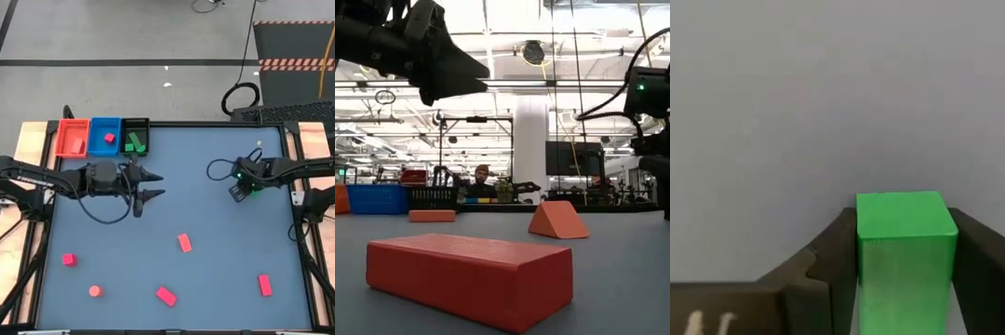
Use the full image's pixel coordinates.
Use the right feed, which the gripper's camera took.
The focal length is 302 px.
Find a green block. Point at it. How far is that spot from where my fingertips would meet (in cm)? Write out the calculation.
Where the fingertips would meet: at (900, 220), depth ≈ 10.9 cm
Green block: at (905, 238), depth ≈ 8.7 cm
Ahead = object depth - fingertip depth = 8.7 - 10.9 = -2.2 cm
Right of the fingertips ≈ 0.0 cm
Down from the fingertips ≈ 0.2 cm
Distance = √(ahead² + right² + down²) = √((-2.2)² + 0.0² + 0.2²) = 2.2 cm
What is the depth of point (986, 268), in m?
0.072
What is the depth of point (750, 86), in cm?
10.7
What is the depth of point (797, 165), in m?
0.108
